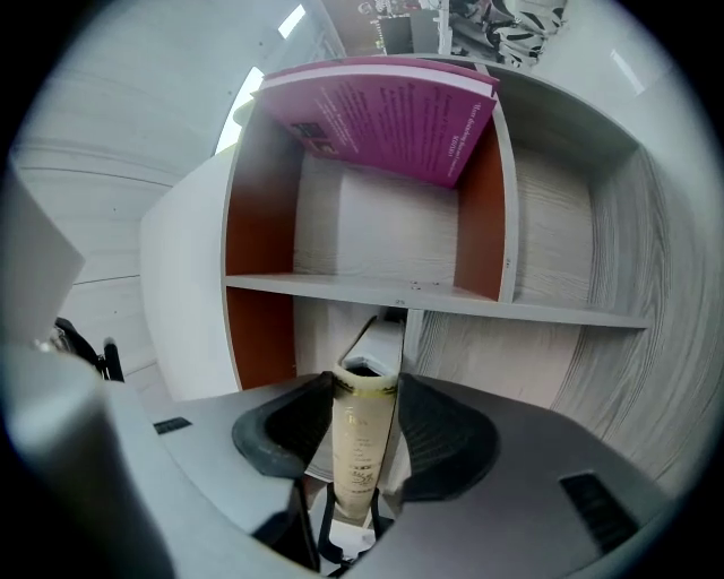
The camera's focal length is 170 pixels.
Q: Under 0.36m from the camera, the point at (471, 266)? Reply YES or NO.
A: YES
Q: From the viewpoint of this shot, is the point at (467, 174) under 0.4m away? Reply YES or NO.
A: YES
Q: How far off is the point at (480, 377) from whoever took this picture, in metres?
A: 0.236
Q: Which of these is closer to the viewer: the point at (396, 209) or the point at (302, 354)?
A: point at (396, 209)
Q: What is the distance between the camera and the point at (385, 213), in metres?
A: 0.238
Q: Please report the distance between the lens and the point at (344, 417). Measure in metres.
A: 0.101
